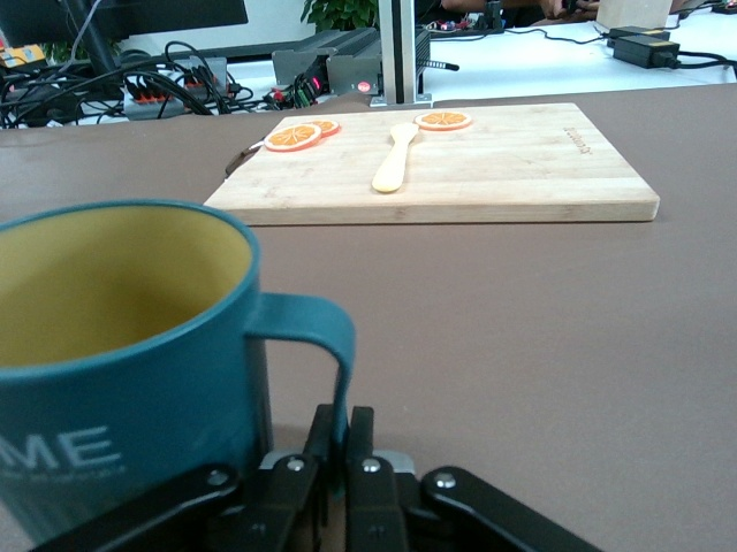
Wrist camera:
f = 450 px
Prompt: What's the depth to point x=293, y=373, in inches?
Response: The depth is 8.6 in.

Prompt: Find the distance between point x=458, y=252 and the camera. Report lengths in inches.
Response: Depth: 11.5 in.

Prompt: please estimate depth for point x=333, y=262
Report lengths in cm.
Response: Approximately 29.4 cm.

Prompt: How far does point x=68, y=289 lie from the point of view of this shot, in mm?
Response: Estimated at 141 mm.

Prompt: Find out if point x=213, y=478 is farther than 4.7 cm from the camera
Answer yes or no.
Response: Yes.

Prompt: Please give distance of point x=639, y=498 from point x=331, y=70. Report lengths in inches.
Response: My estimate is 26.0 in.

